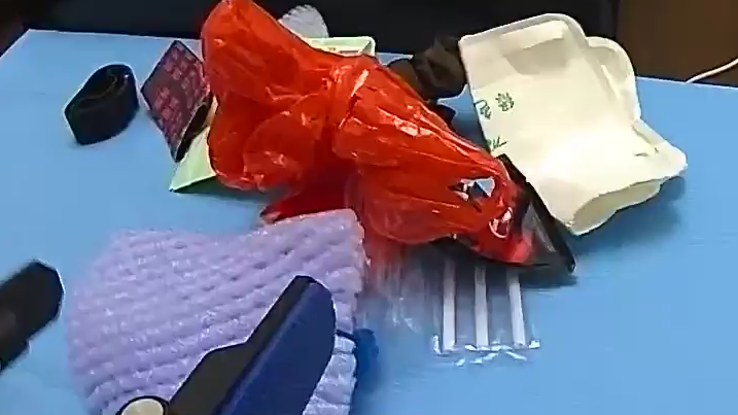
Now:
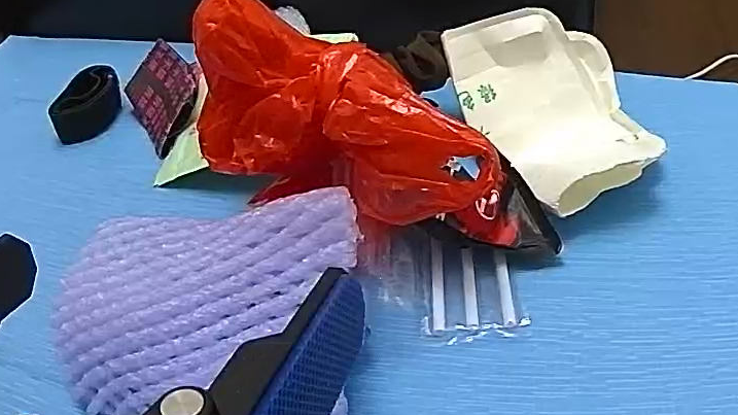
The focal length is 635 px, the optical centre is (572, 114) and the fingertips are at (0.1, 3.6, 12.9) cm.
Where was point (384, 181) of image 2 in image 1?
[394, 201]
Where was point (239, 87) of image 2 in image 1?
[248, 103]
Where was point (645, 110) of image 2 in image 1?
[667, 121]
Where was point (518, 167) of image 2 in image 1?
[533, 182]
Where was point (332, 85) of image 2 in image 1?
[343, 102]
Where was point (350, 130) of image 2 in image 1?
[360, 149]
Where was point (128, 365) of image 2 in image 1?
[136, 382]
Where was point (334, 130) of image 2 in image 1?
[343, 148]
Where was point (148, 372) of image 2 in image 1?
[156, 391]
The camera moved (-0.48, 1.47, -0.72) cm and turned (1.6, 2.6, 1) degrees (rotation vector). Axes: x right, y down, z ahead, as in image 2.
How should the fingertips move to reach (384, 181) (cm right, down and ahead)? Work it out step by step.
Same point in image 1: (394, 201)
Lens distortion: small
Without the rotation = (394, 201) rotated by (-1.6, -2.6, -1) degrees = (363, 224)
Shift in y = 224 − 181 = 43 px
Pixels from centre = 224 − 114 = 110 px
Depth = (focal length × move down − pixels from centre × move ahead) / shift = (635 × 1.47 − 110 × (-0.72)) / 43 = (933.45 − (-79.2)) / 43 = 1012.65 / 43 = 23.6 cm
Right of the camera ≈ -7.2 cm
Down from the camera ≈ 2.6 cm
Offset = (right, down, depth) − fingertips = (-7.2, 2.6, 23.6) − (0.1, 3.6, 12.9) = (-7.3, -1.0, 10.7) cm
Between the fingers? no
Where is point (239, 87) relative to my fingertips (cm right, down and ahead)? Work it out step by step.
Same point in image 1: (248, 103)
Lens distortion: large, but it has little effect on this depth
Without the rotation = (248, 103) rotated by (-1.6, -2.6, -1) degrees = (211, 127)
Shift in y = 127 − 87 = 40 px
Pixels from centre = 127 − 114 = 13 px
Depth = (focal length × move down − pixels from centre × move ahead) / shift = (635 × 1.47 − 13 × (-0.72)) / 40 = (933.45 − (-9.36)) / 40 = 942.81 / 40 = 23.6 cm
Right of the camera ≈ -13.7 cm
Down from the camera ≈ -1.2 cm
Offset = (right, down, depth) − fingertips = (-13.7, -1.2, 23.6) − (0.1, 3.6, 12.9) = (-13.8, -4.8, 10.7) cm
Between the fingers? no
